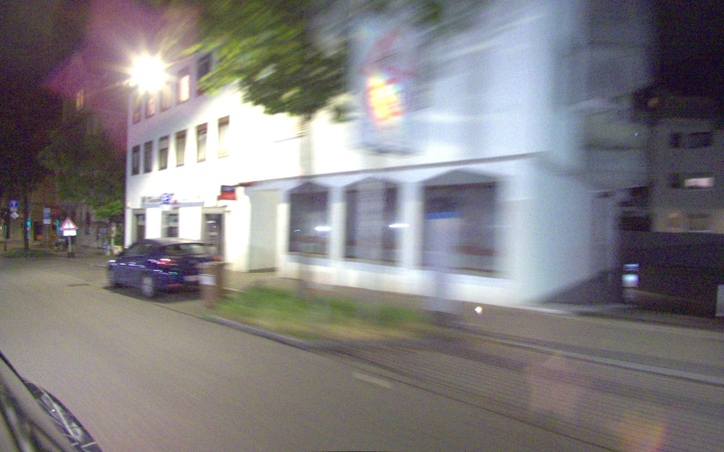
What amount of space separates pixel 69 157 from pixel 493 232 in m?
24.1

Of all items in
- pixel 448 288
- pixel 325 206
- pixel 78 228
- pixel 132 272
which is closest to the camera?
pixel 448 288

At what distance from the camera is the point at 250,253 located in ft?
44.6

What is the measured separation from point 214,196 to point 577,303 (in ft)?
42.7

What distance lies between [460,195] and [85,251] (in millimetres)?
28949

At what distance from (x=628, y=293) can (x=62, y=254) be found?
3861 centimetres

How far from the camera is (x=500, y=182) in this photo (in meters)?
7.64

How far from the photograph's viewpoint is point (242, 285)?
428 inches

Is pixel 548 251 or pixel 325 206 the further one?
pixel 325 206

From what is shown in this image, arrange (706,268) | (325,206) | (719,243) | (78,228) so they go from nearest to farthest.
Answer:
1. (325,206)
2. (719,243)
3. (706,268)
4. (78,228)

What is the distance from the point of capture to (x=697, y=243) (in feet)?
64.4

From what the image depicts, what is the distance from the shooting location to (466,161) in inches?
299

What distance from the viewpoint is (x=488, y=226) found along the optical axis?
8.10 m

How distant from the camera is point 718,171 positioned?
81.9 feet

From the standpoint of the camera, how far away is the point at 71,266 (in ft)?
63.7

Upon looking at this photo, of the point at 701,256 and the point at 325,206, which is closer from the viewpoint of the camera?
the point at 325,206

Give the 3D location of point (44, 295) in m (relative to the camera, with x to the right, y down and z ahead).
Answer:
(-8.10, 1.78, 9.76)

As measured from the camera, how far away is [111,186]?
74.3ft

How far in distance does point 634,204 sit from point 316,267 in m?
22.5

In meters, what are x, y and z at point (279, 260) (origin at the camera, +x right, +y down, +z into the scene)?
(-2.97, 1.34, 14.62)

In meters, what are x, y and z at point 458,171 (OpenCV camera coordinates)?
(2.19, -1.11, 8.07)

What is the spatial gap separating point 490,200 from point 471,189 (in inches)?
19.6
